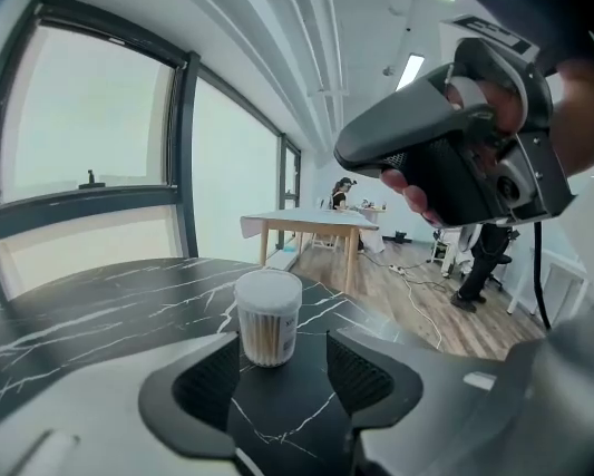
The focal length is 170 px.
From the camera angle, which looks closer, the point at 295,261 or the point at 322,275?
the point at 322,275

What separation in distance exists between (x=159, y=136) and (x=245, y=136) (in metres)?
0.914

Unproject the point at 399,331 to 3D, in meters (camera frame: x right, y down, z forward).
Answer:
(0.132, 0.115, 0.178)

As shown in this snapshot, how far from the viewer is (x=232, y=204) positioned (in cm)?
137.4

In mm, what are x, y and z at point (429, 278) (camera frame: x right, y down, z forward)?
(1790, 506, 1919)

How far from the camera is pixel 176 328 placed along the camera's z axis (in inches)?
6.05

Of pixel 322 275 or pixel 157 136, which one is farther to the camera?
pixel 322 275

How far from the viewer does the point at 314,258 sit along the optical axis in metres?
2.557

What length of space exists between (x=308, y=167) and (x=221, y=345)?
11.096ft

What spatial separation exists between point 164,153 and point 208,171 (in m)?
0.361

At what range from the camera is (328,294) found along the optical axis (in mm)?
259

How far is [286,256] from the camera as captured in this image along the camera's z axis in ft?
7.534

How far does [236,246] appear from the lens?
1.503 metres

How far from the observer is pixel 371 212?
114.32 inches

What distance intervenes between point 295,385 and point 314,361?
1.25 inches

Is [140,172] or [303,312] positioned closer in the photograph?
[303,312]

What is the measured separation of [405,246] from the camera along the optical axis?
339.0 cm

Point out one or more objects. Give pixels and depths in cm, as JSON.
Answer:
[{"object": "container", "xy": [269, 318], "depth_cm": 11.4}]
